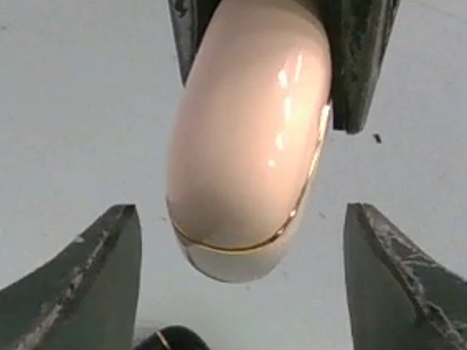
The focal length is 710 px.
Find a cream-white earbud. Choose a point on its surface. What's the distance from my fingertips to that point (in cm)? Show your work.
Where the fingertips would meet: at (243, 224), depth: about 14.9 cm
Cream-white earbud: at (253, 106), depth: about 10.7 cm
Forward = object depth - fingertip depth = 10.7 - 14.9 = -4.2 cm
Right of the fingertips: about 0.2 cm
Down from the fingertips: about -2.3 cm
Straight-line distance = sqrt(forward^2 + right^2 + down^2) = sqrt((-4.2)^2 + 0.2^2 + (-2.3)^2) = 4.8 cm
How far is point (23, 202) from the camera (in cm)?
34.6
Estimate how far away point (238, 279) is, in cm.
12.1
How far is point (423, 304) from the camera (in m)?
0.092
